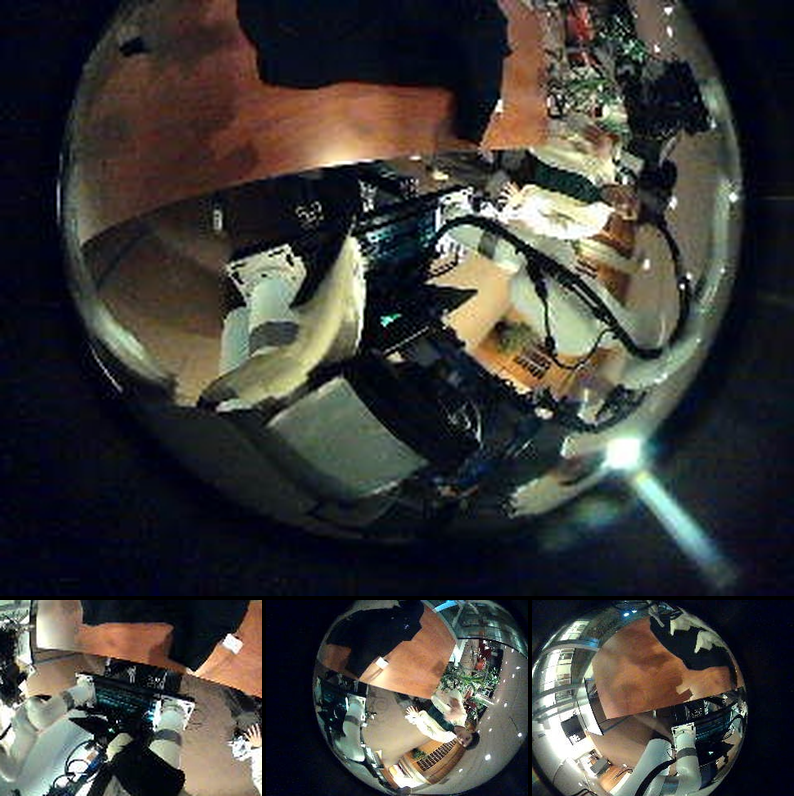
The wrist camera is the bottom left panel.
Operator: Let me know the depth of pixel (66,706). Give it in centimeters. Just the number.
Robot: 42.8
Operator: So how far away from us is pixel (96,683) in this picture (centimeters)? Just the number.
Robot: 51.6
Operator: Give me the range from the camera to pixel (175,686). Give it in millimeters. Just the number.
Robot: 714
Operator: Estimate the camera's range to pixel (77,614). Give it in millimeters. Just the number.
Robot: 327
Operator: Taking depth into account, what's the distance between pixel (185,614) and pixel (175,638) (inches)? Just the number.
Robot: 2.7
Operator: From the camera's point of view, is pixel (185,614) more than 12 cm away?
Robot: Yes
